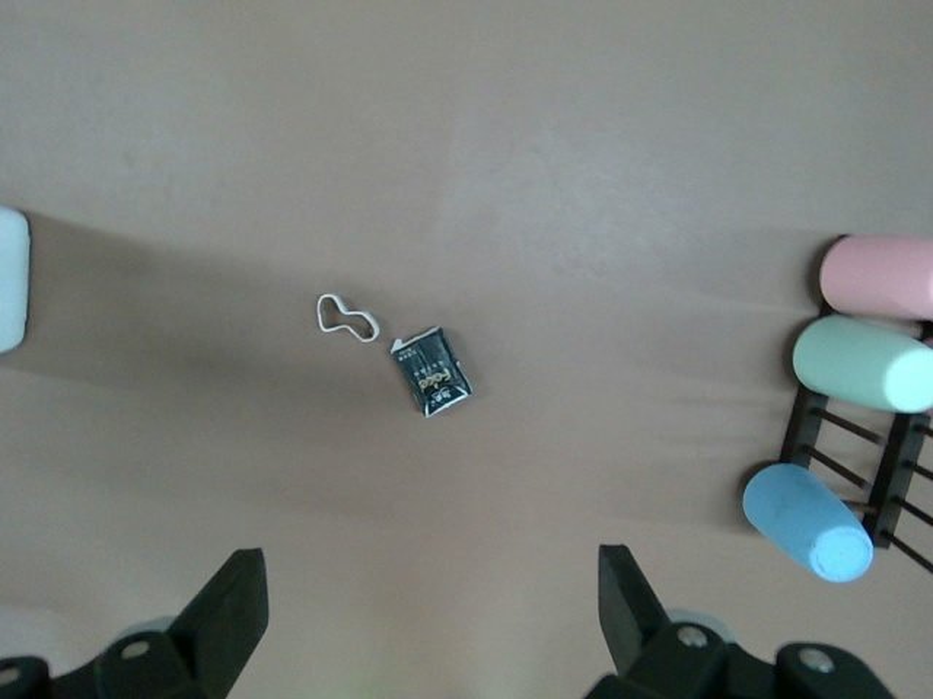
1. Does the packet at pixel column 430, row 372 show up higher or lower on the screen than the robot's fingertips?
Higher
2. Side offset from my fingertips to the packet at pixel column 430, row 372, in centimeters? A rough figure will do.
Left: 2 centimeters
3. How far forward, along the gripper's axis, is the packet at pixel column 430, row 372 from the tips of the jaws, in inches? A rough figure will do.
15 inches
